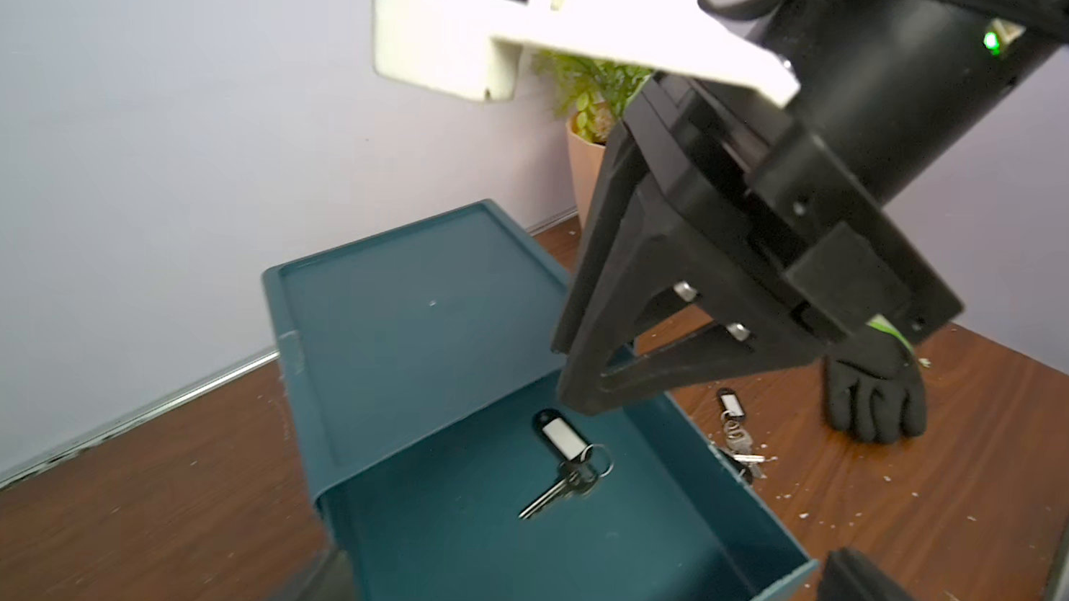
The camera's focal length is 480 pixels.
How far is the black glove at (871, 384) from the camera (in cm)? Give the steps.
True size ≈ 10.5 cm
Edge pixels: (825, 384), (923, 384)
Size in the image = 923 − 825 = 98 px
Distance from the camera = focal length × true size / size in the image = 480 × 10.5 / 98 = 51.4 cm
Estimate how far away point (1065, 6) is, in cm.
9.6
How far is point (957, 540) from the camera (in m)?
0.424
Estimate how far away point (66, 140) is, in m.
0.417
